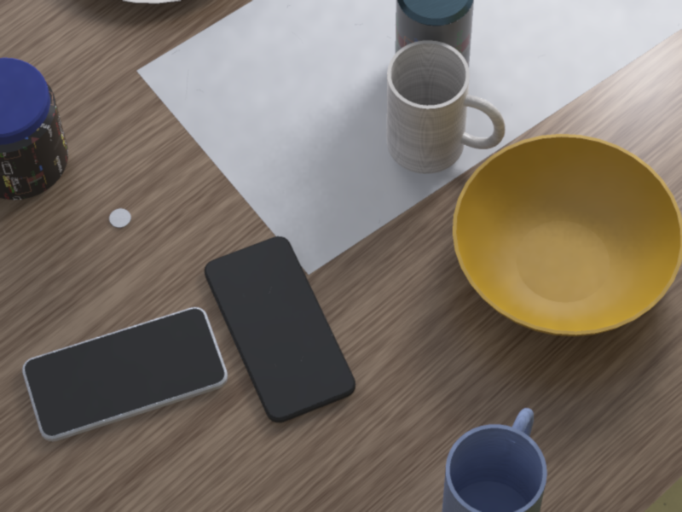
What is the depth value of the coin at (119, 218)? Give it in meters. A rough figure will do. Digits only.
1.6

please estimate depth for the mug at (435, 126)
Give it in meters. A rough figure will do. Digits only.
1.6

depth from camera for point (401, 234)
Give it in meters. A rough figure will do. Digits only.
1.6

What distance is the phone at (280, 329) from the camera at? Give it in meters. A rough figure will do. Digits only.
1.6

